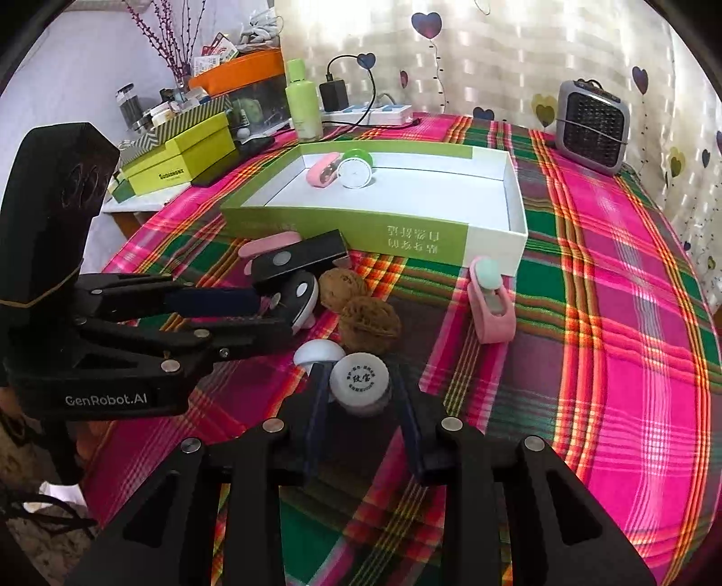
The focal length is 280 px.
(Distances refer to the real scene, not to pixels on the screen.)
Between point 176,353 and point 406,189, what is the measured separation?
9.26 inches

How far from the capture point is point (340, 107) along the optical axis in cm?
45.1

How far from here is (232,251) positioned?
228mm

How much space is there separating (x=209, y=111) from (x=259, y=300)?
0.525 meters

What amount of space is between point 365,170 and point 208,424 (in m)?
0.244

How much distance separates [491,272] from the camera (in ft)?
0.459

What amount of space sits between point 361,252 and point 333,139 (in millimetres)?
309

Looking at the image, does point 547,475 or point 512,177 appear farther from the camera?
point 512,177

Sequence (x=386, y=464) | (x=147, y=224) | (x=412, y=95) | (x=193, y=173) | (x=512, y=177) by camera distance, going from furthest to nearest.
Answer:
(x=412, y=95) → (x=193, y=173) → (x=147, y=224) → (x=512, y=177) → (x=386, y=464)

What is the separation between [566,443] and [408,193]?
0.233 m

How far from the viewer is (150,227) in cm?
32.0

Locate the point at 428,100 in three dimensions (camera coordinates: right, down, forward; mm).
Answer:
(148, -433, 465)

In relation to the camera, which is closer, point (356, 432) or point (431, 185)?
point (356, 432)

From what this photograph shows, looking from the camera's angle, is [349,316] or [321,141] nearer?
[349,316]

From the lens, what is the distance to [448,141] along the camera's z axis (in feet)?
1.108

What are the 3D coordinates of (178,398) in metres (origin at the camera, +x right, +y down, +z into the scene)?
(-0.060, 0.032, 0.074)

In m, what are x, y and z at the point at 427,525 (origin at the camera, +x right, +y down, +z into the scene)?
(0.029, 0.094, 0.087)

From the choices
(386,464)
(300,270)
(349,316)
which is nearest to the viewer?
(386,464)

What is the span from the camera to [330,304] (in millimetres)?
150

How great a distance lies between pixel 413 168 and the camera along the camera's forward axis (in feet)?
0.888

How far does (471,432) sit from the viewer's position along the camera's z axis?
7.2cm

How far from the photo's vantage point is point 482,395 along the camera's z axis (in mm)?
121

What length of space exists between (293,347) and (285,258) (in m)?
0.059
